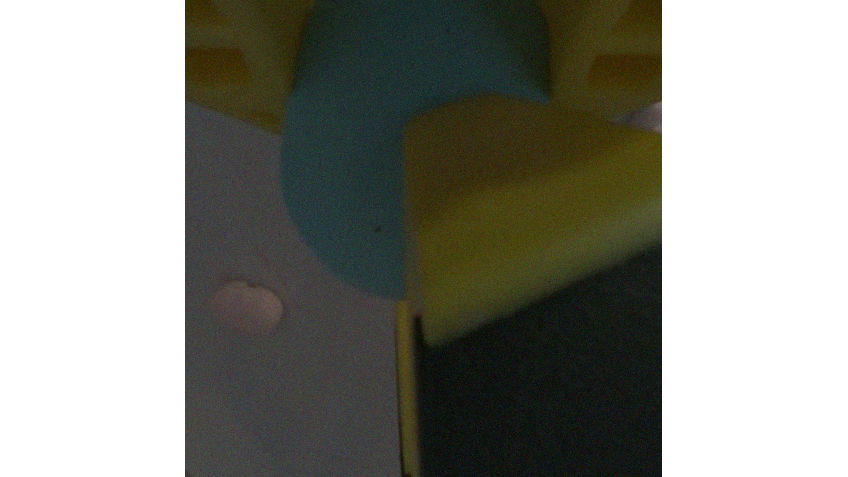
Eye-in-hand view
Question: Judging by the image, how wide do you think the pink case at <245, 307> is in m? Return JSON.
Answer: {"value_m": 0.058}

